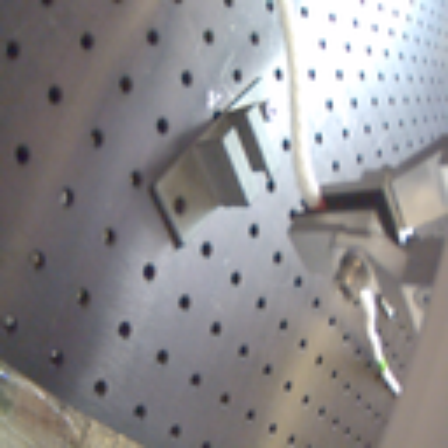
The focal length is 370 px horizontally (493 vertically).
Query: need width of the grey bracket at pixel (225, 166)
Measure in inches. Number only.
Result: 1.4
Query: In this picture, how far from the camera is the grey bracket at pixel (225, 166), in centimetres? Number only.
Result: 17.5
